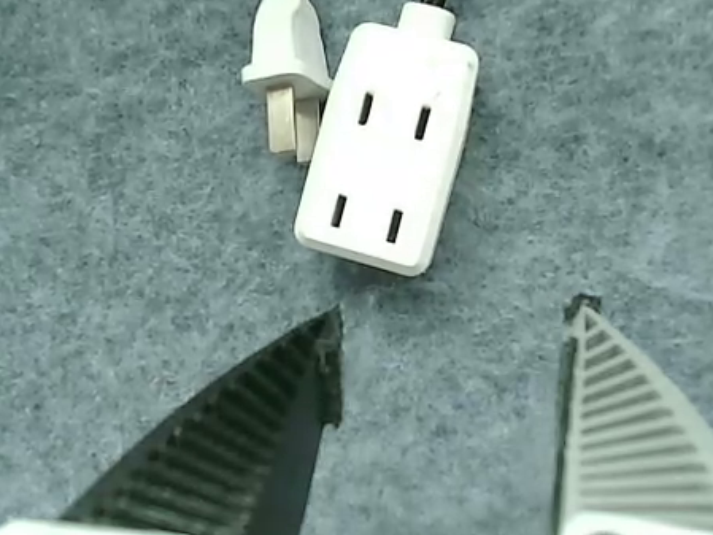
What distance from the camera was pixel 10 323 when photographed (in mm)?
188

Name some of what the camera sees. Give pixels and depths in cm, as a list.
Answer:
- white outlet block [388, 148]: 14.5 cm
- loose white two-prong plug [286, 59]: 14.6 cm

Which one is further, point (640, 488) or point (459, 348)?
point (459, 348)

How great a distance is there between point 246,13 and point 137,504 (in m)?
0.12

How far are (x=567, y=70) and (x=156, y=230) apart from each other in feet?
0.34

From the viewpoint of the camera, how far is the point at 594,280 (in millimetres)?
159

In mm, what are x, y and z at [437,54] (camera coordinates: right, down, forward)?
(16, -43, 143)

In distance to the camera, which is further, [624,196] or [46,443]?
[46,443]

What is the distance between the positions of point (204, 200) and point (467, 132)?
2.58 inches

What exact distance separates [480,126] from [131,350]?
10.2 centimetres

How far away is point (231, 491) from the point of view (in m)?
0.09

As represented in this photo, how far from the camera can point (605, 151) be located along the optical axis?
6.11 inches

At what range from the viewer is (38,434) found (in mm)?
190

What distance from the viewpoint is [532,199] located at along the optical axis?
160mm

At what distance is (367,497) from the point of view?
17.4 centimetres

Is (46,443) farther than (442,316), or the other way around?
(46,443)

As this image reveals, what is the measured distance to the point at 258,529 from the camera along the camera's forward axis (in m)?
0.09

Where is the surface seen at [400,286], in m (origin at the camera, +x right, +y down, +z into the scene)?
(0.010, 0.004, 0.168)
